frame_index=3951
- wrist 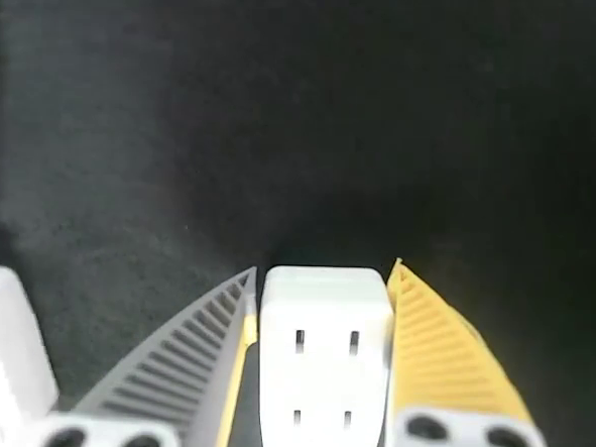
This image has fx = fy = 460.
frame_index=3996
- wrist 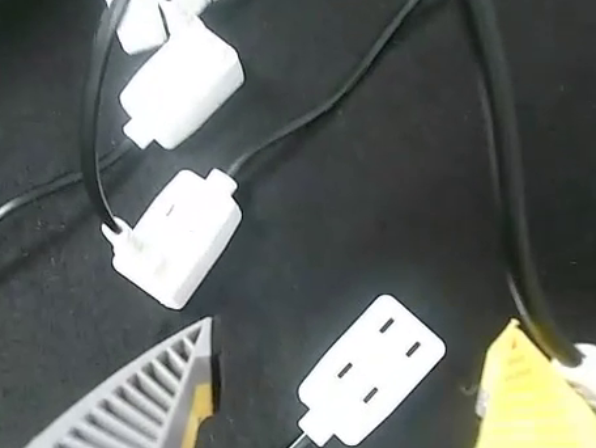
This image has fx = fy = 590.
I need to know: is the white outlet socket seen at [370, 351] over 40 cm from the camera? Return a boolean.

false

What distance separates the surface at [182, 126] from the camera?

25.1 cm

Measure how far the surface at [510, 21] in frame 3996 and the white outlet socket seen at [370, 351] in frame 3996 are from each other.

15.7 cm

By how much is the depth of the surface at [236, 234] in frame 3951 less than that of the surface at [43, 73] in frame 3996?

15.4 cm

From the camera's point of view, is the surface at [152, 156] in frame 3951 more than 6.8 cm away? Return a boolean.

true

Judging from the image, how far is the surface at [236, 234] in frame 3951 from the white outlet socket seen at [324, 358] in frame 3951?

3.8 cm

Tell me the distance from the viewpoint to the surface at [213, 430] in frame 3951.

8.4 cm

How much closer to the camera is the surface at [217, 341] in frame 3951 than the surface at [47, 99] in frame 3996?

17.3 cm

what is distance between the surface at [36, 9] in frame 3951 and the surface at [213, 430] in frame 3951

9.5 cm

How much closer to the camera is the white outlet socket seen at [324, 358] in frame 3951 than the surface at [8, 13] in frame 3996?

18.2 cm

